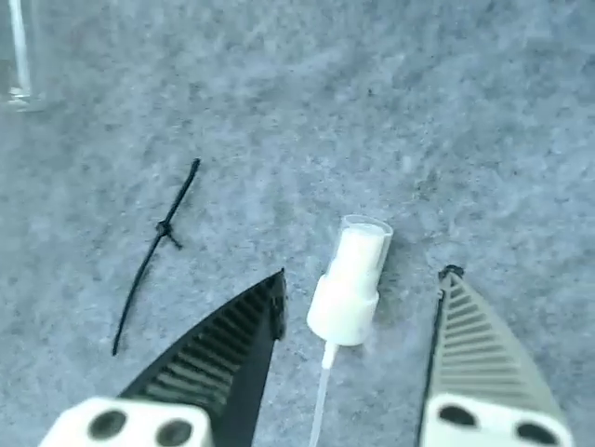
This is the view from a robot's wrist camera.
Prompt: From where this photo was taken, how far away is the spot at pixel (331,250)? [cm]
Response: Depth: 15.6cm.

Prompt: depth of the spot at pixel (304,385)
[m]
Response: Around 0.181m.

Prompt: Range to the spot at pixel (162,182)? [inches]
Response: Somewhere near 6.5in.

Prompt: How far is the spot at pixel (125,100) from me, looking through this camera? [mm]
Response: It's about 157mm away.

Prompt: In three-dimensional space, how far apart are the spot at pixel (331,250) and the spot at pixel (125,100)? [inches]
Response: It's about 3.7in.

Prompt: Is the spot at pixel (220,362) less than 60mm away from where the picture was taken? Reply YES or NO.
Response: NO

